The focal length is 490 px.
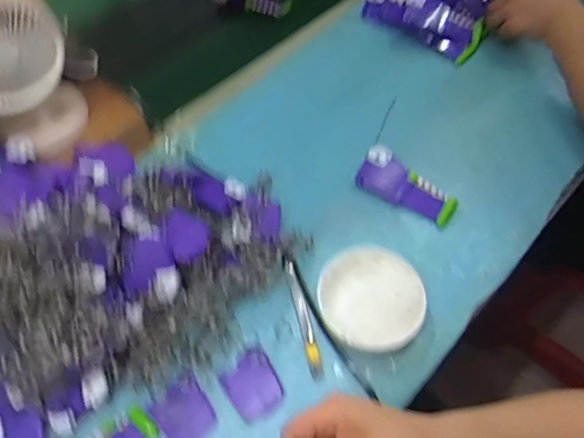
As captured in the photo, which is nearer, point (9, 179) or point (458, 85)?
point (9, 179)

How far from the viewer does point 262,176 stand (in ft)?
1.934

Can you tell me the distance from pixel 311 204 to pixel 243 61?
0.464 m

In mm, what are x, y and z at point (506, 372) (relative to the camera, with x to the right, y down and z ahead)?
(503, 360, 1151)

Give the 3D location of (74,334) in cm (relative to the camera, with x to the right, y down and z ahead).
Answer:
(-18.5, 9.8, 41.7)

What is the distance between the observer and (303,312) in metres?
0.509

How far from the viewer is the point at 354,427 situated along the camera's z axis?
1.160 feet

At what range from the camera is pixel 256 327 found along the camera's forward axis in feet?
1.647

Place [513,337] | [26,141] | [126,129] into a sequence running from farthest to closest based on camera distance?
[513,337], [126,129], [26,141]

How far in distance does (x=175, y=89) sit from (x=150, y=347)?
0.705 meters

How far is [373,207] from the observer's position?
58.2 centimetres

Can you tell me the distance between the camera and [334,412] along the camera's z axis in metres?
0.357

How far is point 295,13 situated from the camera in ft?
2.721

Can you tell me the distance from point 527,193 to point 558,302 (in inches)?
21.75

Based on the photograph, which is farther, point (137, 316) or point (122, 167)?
point (122, 167)

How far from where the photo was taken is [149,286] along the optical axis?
46.8 centimetres

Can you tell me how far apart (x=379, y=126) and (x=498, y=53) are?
0.229 m

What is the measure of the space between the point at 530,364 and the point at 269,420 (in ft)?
2.958

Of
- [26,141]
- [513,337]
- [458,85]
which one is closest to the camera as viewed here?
[26,141]

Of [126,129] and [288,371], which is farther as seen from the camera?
[126,129]

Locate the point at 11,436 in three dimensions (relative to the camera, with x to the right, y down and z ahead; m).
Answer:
(-0.253, 0.195, 0.442)

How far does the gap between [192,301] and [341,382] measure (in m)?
0.163

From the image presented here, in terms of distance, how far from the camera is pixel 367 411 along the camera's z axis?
0.366 meters
